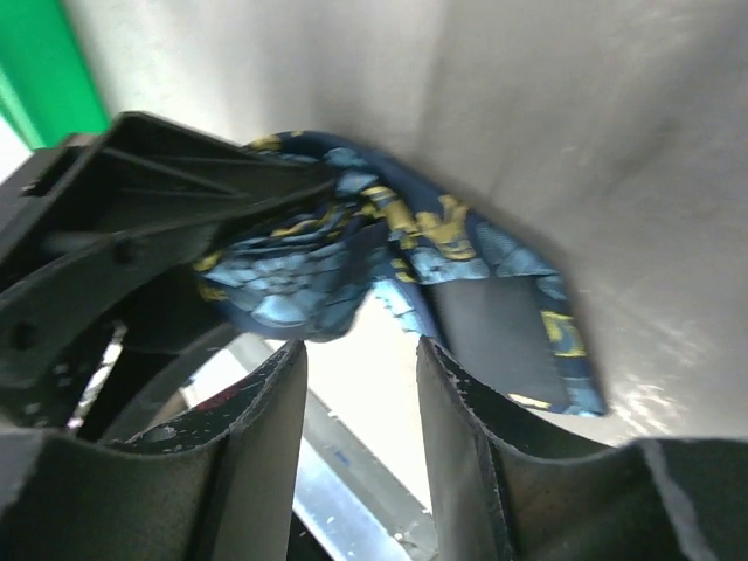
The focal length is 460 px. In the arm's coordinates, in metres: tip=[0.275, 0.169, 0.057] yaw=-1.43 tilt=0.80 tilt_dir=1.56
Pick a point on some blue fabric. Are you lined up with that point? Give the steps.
Blue fabric: pixel (390, 236)
Going straight down, the gripper lands at: (443, 285)
Error right in the image ≈ -0.020 m
Error up in the image ≈ 0.016 m
Image right, in the arm's axes = (cos(yaw), sin(yaw)) = (cos(-1.43), sin(-1.43)) = (0.140, -0.990)
Image up, in the arm's axes = (-sin(yaw), cos(yaw)) = (0.990, 0.140)
Move = error right × image right + error up × image up = -0.020 × (0.140, -0.990) + 0.016 × (0.990, 0.140) = (0.013, 0.022) m
Target = tip + move = (0.275, 0.169) + (0.013, 0.022) = (0.288, 0.191) m
Length of the move = √(0.013² + 0.022²) = 0.026 m
Lined up (within 0.02 m)? 0.026 ≥ 0.02, so no
